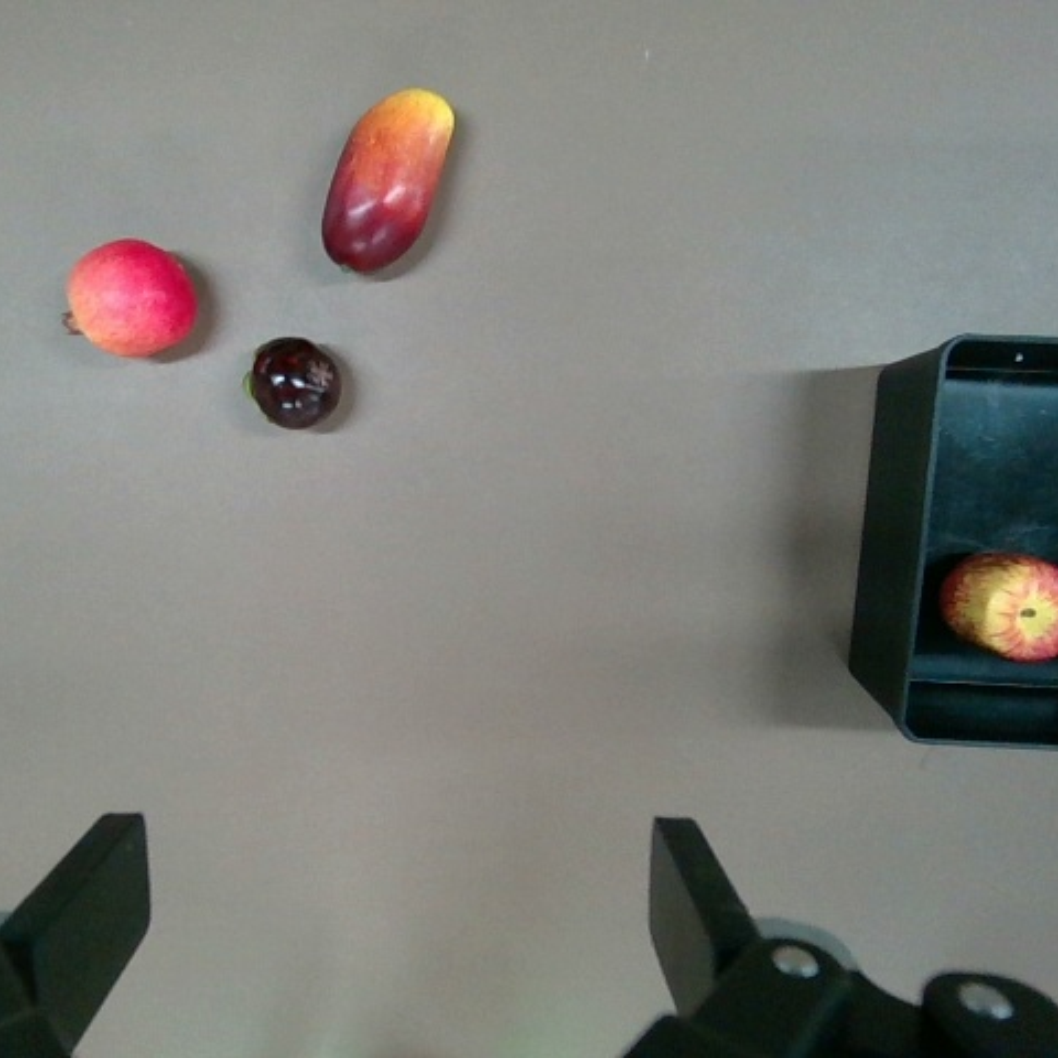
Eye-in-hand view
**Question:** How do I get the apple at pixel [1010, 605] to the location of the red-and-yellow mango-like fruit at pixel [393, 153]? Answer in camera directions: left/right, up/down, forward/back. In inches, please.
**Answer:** left by 15.2, up by 11.0, back by 0.1

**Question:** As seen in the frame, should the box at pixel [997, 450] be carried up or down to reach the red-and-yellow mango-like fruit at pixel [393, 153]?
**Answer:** up

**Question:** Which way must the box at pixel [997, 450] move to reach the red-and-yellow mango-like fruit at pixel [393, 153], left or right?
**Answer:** left

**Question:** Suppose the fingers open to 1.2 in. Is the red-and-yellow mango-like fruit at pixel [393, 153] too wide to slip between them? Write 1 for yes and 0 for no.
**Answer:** 1

